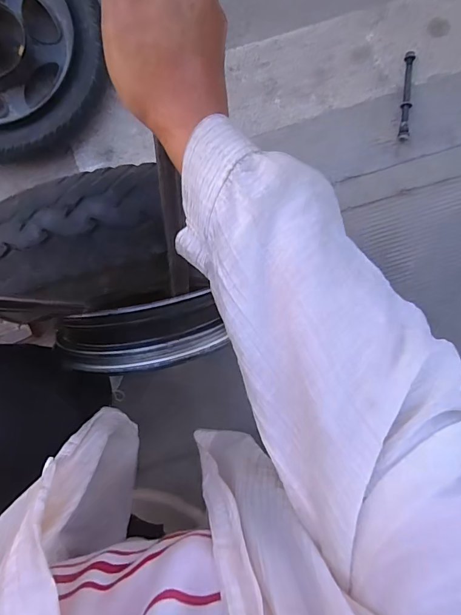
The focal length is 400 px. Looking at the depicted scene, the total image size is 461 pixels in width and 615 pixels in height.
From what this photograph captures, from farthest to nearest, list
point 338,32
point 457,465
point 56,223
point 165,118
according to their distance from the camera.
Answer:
point 338,32 > point 56,223 > point 165,118 > point 457,465

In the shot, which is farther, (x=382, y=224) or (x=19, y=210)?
(x=382, y=224)

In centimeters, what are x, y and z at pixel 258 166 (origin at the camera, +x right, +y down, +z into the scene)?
(1.5, -7.6, 21.8)

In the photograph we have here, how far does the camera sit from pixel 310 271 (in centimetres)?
20.0

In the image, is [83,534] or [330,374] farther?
[83,534]

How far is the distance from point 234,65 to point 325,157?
0.721 ft

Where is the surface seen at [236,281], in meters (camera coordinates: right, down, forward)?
(0.003, -0.013, 0.205)

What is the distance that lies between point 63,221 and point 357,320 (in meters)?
0.245

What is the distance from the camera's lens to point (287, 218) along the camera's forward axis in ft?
0.695

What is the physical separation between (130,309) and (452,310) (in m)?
0.645

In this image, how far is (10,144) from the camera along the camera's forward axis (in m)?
0.630

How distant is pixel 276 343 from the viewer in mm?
211

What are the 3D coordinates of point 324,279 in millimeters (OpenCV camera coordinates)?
(47, -14, 201)

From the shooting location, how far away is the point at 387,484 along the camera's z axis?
182 mm

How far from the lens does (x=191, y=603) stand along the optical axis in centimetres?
18.8

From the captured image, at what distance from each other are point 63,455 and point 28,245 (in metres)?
0.173

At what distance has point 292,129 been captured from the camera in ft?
2.318

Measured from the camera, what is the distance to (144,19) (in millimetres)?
209

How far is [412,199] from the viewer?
2.359ft

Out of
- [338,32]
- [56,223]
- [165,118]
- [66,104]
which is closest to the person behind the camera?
[165,118]

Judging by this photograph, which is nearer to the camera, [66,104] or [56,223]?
[56,223]

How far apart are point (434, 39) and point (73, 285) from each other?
73.8cm

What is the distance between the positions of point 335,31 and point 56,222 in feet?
2.069
